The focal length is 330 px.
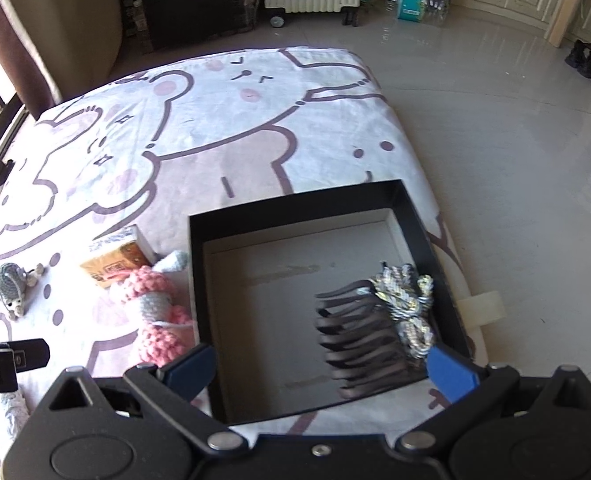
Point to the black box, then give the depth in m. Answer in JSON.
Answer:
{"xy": [299, 215], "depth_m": 0.313}

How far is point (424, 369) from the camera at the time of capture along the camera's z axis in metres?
0.229

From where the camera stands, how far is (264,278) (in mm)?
319

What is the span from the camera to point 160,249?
344 millimetres

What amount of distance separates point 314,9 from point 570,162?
0.998 meters

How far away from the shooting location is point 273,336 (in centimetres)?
28.9

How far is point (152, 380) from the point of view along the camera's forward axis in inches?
3.00

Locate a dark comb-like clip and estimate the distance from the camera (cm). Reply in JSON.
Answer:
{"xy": [361, 343], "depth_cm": 24.1}

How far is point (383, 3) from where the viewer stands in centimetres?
110.5

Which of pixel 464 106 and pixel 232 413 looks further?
pixel 464 106

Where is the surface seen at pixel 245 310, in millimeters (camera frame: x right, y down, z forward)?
(-48, 66, 303)

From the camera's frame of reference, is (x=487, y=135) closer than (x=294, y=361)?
No

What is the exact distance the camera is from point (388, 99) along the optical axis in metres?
0.763

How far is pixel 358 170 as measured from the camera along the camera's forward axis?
393 mm

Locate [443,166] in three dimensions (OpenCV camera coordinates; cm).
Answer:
(30.9, -16.0, 63.4)

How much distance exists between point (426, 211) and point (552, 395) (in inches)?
13.11

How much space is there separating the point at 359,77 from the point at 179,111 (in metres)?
0.303

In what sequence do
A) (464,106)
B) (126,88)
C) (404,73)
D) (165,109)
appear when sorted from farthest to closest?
(404,73) > (464,106) > (126,88) > (165,109)

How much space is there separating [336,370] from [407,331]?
0.228ft
